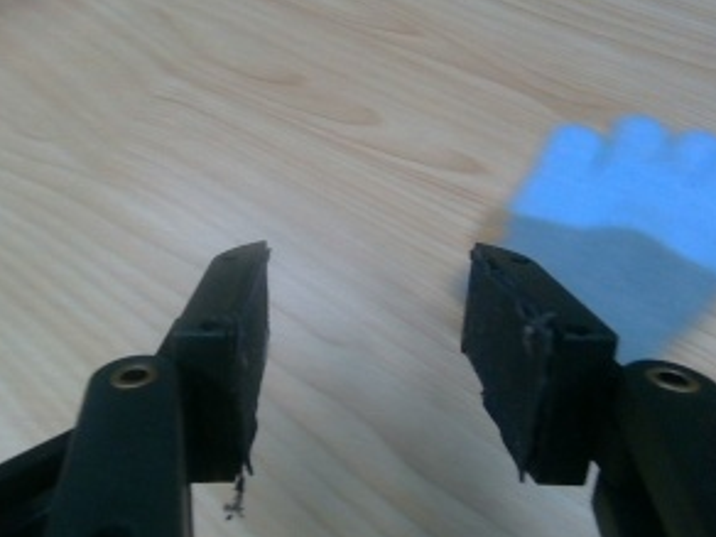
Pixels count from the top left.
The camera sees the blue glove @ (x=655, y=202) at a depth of 8 inches.
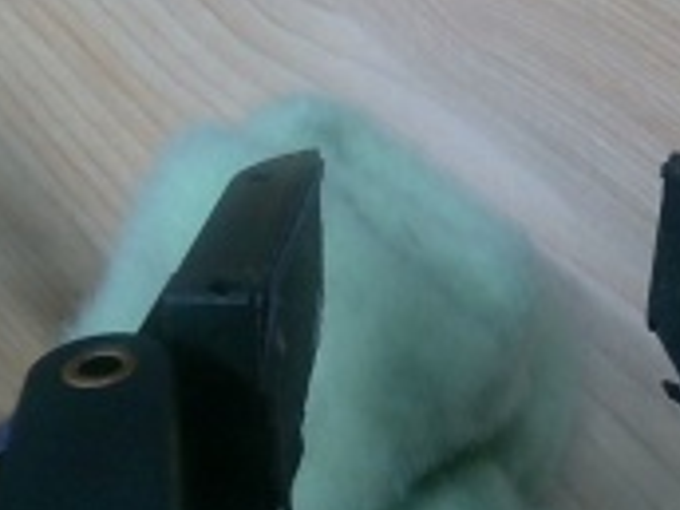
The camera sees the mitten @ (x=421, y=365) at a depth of 4 inches.
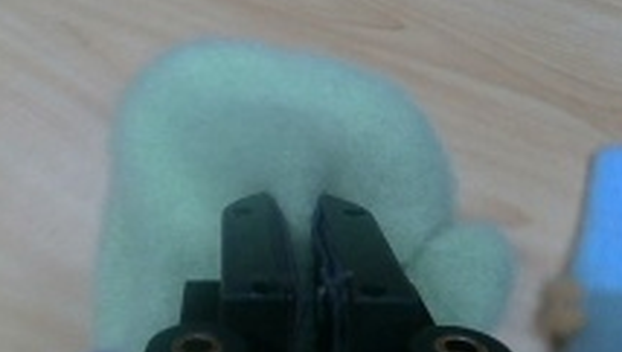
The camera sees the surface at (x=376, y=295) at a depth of 3 inches.
